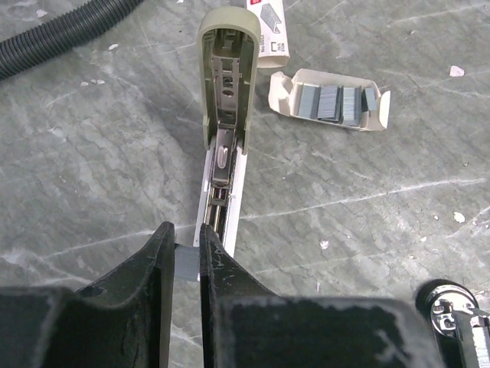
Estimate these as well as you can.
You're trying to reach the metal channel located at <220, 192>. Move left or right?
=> right
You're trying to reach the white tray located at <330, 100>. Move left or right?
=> right
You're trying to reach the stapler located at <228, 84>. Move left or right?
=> right
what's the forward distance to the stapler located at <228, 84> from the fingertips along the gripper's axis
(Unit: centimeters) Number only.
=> 7.0
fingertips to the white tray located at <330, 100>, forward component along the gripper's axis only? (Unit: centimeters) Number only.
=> 11.9
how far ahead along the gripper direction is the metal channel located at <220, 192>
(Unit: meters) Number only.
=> 0.058
